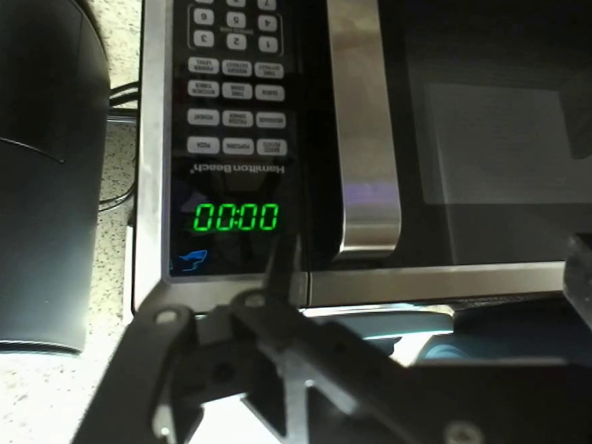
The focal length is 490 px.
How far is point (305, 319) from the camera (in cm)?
10.3
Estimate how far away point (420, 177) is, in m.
0.302
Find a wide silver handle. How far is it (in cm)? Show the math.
Pixel: (365, 142)
Edge pixels: (336, 109), (388, 107)
Apparent span = sqrt((388 - 336)^2 + (109 - 107)^2) = 52 px
True span: about 2.9 cm
Distance from the camera = focal length * true span / apparent span = 490 * 2.9 / 52 = 27.3 cm
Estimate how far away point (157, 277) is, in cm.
24.8
